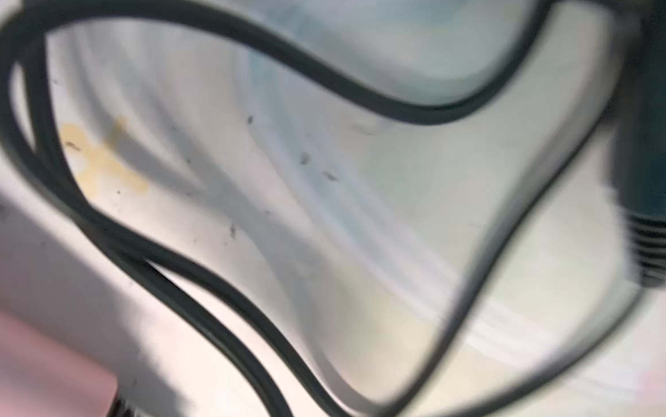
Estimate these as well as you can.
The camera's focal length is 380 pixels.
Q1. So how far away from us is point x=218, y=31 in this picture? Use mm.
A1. 105 mm

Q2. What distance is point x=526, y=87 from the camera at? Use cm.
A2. 13.1 cm

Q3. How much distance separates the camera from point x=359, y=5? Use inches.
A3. 4.5 in

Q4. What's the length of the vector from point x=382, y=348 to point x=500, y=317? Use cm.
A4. 4.7 cm

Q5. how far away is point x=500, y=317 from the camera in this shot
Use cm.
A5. 14.4 cm

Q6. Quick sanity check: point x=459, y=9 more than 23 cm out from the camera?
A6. No

